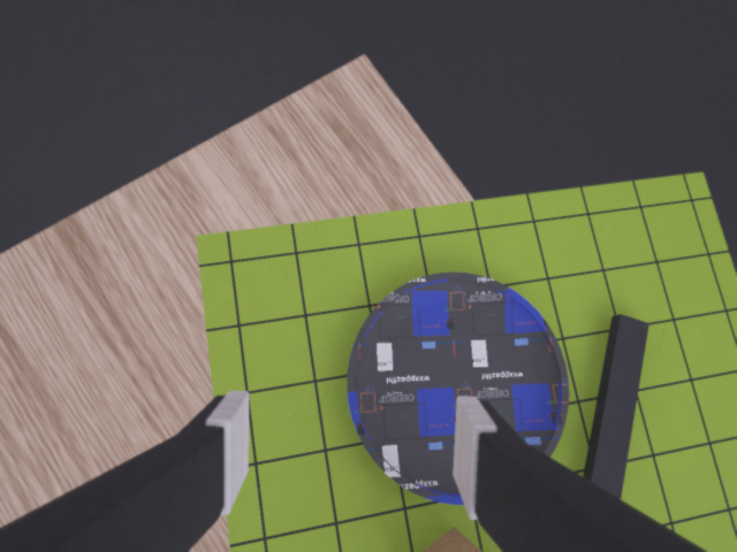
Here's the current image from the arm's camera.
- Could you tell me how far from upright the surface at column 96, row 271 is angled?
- around 90°
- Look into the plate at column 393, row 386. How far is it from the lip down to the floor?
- around 0.8 cm
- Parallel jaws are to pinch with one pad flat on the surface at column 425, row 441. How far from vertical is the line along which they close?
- around 0°
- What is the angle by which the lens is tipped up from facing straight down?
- around 14°
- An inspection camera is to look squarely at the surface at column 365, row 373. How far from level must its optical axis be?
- around 68°
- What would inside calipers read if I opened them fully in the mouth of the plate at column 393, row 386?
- around 13.3 cm
